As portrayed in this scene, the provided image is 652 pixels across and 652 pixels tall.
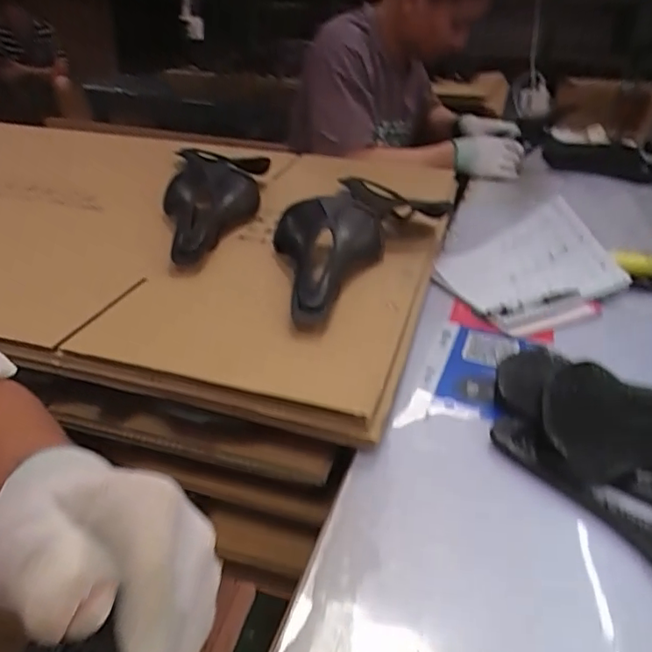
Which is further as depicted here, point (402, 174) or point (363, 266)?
point (402, 174)

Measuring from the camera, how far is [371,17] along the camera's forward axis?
120.8 cm

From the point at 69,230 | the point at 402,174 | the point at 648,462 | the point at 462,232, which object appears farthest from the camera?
the point at 402,174

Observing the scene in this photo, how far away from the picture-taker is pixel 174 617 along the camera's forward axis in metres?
0.178

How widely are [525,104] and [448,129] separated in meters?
0.601

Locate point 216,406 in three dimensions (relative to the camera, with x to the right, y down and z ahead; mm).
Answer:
(-96, 70, 480)

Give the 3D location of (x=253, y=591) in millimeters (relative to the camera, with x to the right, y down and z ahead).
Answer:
(-152, 556, 1147)

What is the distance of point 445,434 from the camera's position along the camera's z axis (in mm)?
484

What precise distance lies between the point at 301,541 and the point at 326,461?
145 mm

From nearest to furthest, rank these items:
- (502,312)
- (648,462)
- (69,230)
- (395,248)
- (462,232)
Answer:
(648,462) < (502,312) < (395,248) < (69,230) < (462,232)

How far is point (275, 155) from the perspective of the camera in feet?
3.327

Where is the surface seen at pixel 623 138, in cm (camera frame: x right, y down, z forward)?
(73.4, -46.4, 135.1)

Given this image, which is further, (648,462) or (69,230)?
(69,230)

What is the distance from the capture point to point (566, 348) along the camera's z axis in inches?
25.05

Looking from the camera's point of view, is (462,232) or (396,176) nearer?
(462,232)

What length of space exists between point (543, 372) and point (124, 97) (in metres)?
2.014

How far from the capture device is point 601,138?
137.9 centimetres

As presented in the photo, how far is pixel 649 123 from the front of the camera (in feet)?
4.295

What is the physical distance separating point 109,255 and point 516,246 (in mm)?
576

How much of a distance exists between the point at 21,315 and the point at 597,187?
1.109m

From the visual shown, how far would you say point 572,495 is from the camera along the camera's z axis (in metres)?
0.429

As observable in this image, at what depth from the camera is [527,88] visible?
1.632m

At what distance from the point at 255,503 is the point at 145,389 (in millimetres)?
159
